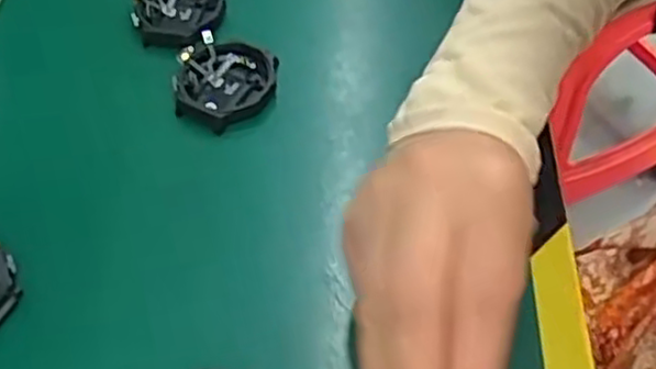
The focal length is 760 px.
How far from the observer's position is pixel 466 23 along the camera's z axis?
13.09 inches

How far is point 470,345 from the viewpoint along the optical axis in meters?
0.236

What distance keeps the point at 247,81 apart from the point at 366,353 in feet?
0.604

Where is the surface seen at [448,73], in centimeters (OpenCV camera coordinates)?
(4.9, -4.6, 31.7)

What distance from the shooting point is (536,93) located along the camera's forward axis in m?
0.308

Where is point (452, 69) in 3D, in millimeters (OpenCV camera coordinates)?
(51, -48, 317)

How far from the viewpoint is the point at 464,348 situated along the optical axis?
235 millimetres

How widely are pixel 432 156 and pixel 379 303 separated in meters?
0.051

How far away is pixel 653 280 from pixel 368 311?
0.274 meters

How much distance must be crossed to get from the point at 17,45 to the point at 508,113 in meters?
0.304

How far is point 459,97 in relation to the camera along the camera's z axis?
30.6 cm

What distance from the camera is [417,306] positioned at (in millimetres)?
236

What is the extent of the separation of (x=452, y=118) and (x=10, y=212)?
11.10 inches

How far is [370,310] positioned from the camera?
24.6 centimetres

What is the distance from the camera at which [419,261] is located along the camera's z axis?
237mm

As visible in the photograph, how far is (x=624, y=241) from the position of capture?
0.501m

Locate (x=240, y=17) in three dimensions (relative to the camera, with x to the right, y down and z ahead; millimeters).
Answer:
(-53, -101, 449)
